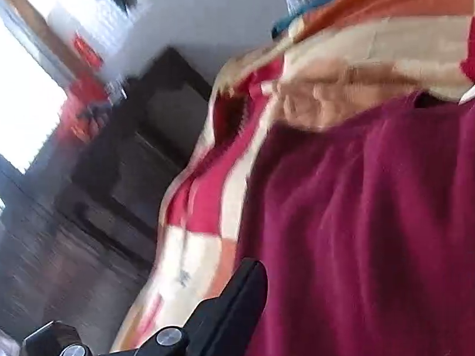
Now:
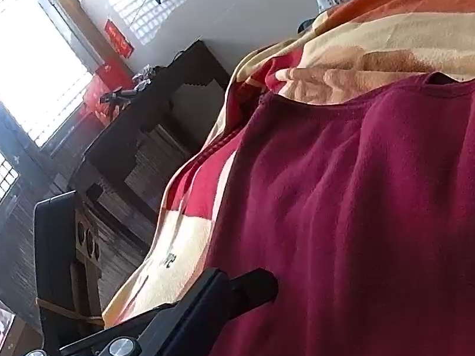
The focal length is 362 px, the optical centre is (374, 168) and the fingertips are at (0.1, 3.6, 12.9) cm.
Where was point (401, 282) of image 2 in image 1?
[419, 297]
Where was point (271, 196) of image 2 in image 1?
[285, 215]
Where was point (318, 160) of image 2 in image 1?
[326, 182]
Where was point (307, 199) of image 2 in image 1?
[322, 219]
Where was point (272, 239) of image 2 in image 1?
[290, 254]
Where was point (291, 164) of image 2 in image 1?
[300, 186]
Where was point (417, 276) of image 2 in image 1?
[431, 292]
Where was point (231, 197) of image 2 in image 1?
[247, 225]
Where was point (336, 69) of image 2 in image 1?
[323, 83]
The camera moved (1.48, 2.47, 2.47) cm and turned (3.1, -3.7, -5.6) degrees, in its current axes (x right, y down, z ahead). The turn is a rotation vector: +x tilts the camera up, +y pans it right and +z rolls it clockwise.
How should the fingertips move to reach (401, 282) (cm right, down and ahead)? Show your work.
Same point in image 1: (419, 297)
Lens distortion: too large to triangulate
Depth by eye: about 13.0 cm
Right of the camera: about 1.0 cm
Down from the camera: about 4.3 cm
From the fingertips = (right, down, depth) - fingertips = (1.0, 4.3, 13.0) - (0.1, 3.6, 12.9) = (0.9, 0.7, 0.1) cm
Would closing now pinch that exact spot? yes
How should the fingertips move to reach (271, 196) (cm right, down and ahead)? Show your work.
Same point in image 1: (285, 215)
Lens distortion: small
With the camera's turn undone = (285, 215) rotated by (-3.1, 3.7, 5.6) degrees = (304, 226)
Shift in x = 304 - 271 = 33 px
Pixels from centre = 304 - 374 = -70 px
Depth = (focal length * move right - pixels from centre * move ahead) / shift = (362 * 1.48 - (-70) * 2.47) / 33 = (535.76 - (-172.9)) / 33 = 708.66 / 33 = 21.5 cm
Right of the camera: about -6.3 cm
Down from the camera: about 1.8 cm
From the fingertips = (right, down, depth) - fingertips = (-6.3, 1.8, 21.5) - (0.1, 3.6, 12.9) = (-6.4, -1.8, 8.6) cm
Would closing now pinch that exact spot? no
